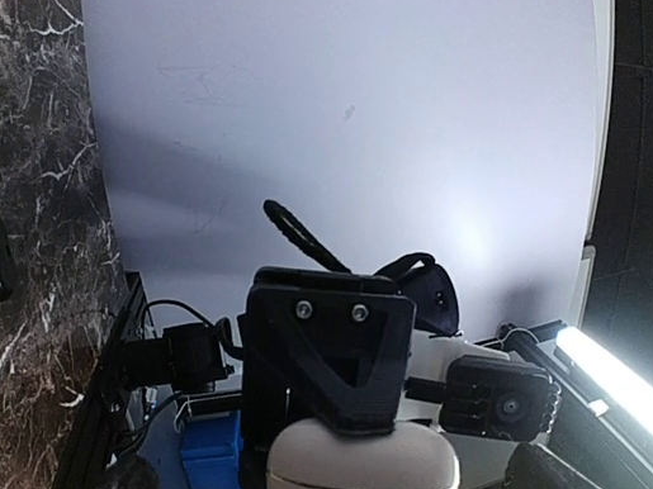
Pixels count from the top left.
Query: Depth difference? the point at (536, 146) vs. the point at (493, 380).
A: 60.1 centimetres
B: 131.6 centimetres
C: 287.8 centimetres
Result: A: 60.1 centimetres
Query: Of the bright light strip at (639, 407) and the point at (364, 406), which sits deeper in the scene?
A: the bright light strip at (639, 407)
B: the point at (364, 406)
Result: A: the bright light strip at (639, 407)
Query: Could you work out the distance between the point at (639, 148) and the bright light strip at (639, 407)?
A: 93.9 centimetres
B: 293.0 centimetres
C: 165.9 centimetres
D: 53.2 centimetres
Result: B: 293.0 centimetres
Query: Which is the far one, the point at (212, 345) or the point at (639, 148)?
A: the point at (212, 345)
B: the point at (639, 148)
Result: B: the point at (639, 148)
